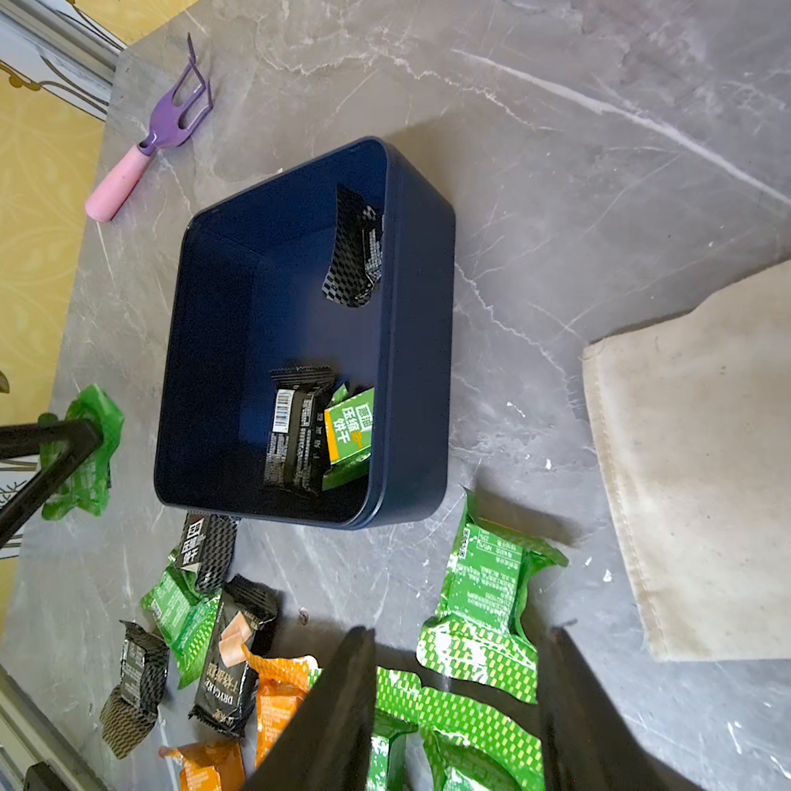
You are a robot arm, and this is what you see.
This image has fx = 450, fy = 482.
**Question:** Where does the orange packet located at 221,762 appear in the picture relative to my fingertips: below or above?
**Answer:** below

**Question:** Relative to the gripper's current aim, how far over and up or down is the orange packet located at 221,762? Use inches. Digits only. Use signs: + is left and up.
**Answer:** 5.7, -9.2

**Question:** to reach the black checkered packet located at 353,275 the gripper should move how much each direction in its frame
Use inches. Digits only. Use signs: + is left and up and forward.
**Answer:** 2.3, 1.2, 8.1

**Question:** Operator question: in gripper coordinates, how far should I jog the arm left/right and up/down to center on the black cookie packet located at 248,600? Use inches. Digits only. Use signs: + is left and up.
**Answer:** 5.3, -6.3

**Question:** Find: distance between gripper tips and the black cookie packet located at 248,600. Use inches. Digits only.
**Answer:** 10.0

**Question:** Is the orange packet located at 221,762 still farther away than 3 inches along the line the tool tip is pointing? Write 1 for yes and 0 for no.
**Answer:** 1

